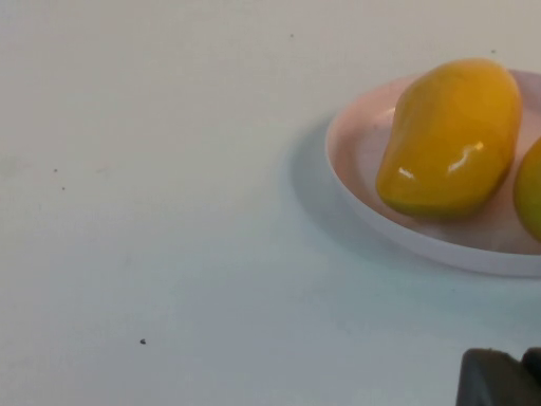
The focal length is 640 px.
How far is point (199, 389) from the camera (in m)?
0.266
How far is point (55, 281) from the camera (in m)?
0.317
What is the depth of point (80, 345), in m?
0.287
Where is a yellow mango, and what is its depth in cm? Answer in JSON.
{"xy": [449, 153], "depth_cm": 29.9}
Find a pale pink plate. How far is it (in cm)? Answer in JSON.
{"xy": [491, 242], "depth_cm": 32.3}
